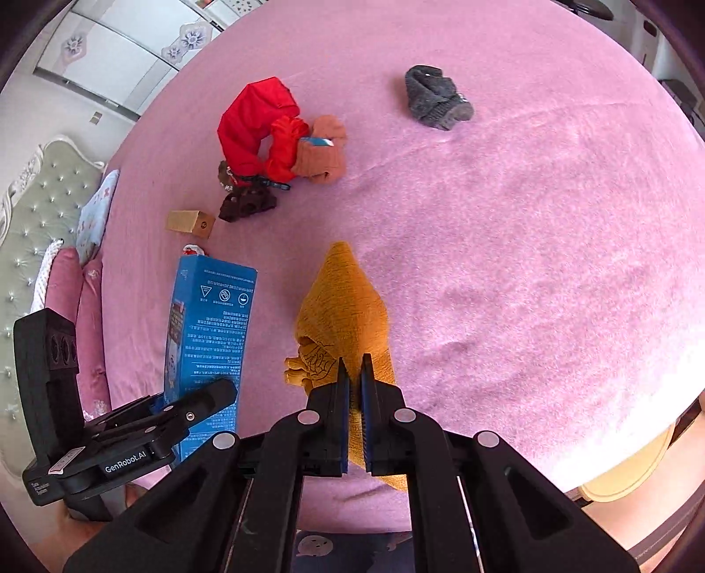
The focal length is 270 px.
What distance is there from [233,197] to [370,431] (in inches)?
14.52

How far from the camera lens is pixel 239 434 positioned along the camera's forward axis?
0.293 metres

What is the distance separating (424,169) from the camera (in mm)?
236

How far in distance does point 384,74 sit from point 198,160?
1.316 ft

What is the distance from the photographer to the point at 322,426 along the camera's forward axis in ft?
0.258

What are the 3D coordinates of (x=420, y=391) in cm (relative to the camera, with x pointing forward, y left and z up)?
(21.2, -5.8, -7.9)

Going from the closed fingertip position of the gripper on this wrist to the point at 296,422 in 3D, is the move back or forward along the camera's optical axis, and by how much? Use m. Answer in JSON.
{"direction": "back", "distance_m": 0.052}

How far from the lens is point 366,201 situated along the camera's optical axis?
26.0 centimetres

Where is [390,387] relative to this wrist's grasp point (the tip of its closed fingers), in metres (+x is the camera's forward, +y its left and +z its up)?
(-0.028, -0.014, 0.001)

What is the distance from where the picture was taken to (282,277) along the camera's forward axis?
29.5cm

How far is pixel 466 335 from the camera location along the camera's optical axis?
0.202m

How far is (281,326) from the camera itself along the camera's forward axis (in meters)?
0.286

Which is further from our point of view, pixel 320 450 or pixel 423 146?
pixel 423 146

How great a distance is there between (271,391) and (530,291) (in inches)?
10.75

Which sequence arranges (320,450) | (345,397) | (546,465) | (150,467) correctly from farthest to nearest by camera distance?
1. (546,465)
2. (150,467)
3. (345,397)
4. (320,450)

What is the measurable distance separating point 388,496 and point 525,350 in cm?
17.7

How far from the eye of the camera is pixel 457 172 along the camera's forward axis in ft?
0.727

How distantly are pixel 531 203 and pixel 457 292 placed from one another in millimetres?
106

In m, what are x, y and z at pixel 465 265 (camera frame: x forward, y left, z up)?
(0.210, -0.094, 0.026)

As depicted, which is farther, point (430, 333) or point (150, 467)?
point (430, 333)

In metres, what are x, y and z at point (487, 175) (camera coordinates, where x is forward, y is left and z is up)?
(0.208, -0.125, 0.110)

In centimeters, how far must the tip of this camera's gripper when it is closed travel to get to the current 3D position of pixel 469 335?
11.8

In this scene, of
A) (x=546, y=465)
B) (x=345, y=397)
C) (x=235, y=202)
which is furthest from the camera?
(x=235, y=202)

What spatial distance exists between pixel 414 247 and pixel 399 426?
0.597 ft

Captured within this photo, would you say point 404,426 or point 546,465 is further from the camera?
point 546,465

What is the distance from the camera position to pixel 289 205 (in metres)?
0.307

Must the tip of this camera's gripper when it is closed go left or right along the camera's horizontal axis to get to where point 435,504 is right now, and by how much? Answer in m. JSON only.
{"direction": "right", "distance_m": 0.018}
